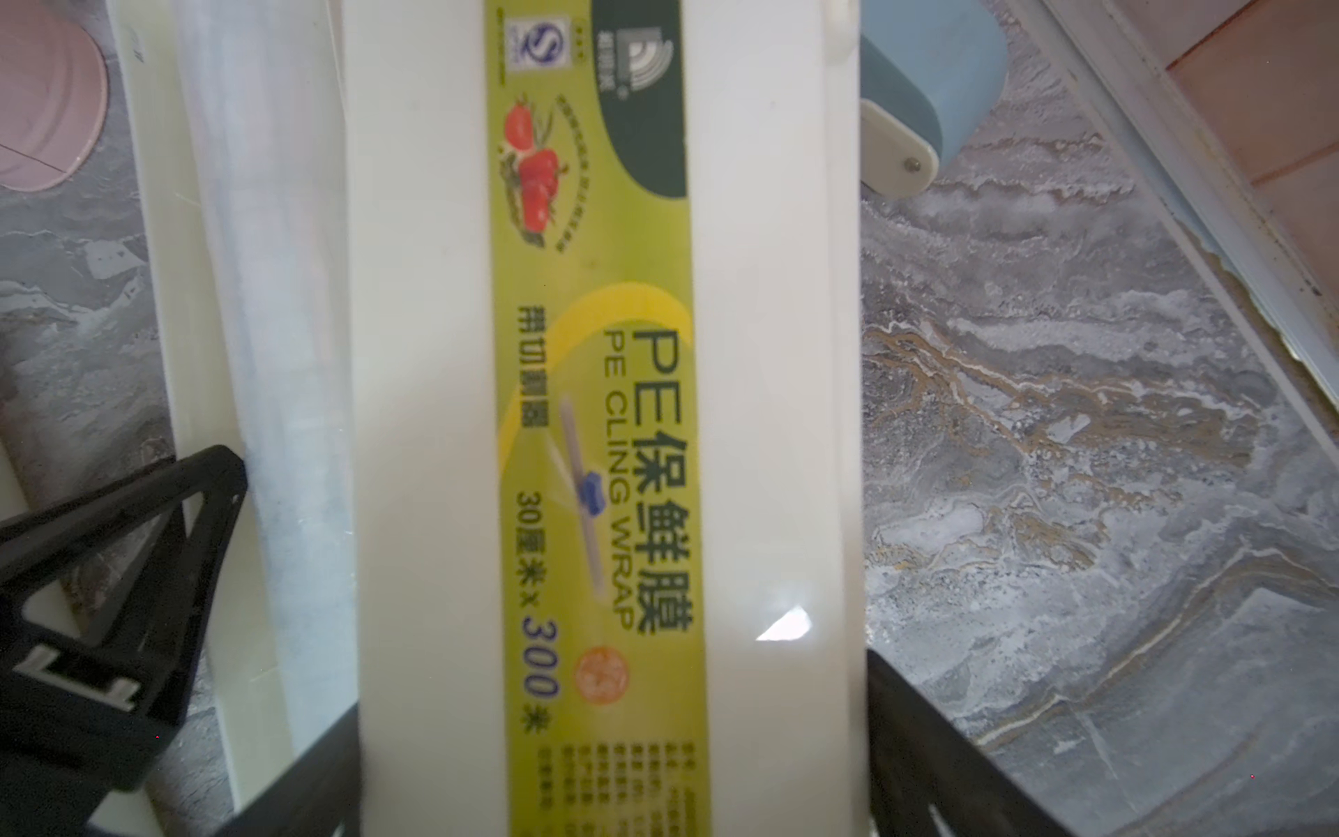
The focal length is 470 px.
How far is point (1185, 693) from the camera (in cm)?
18.0
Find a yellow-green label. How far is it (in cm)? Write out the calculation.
Position in the image: (593, 266)
Opposite edges: (499, 421), (697, 415)
Apparent size = sqrt((697 - 499)^2 + (421 - 415)^2) = 198 px
True size ≈ 3.0 cm
Depth = focal length * true size / apparent size = 470 * 3.0 / 198 = 7.1 cm
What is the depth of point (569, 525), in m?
0.072
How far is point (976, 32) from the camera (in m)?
0.163
